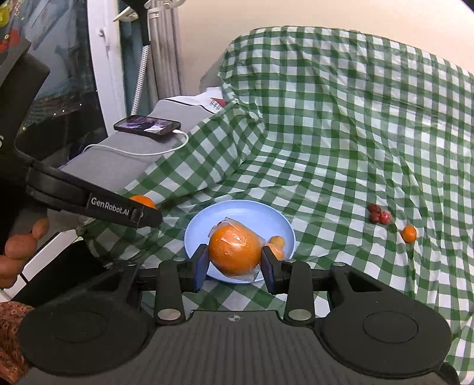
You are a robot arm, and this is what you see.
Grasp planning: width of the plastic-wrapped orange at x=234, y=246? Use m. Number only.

0.036

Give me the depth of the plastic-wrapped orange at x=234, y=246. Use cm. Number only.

13.1

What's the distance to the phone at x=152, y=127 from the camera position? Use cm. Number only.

44.6

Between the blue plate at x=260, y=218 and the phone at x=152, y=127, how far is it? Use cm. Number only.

30.5

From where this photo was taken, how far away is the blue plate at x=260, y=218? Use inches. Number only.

17.7

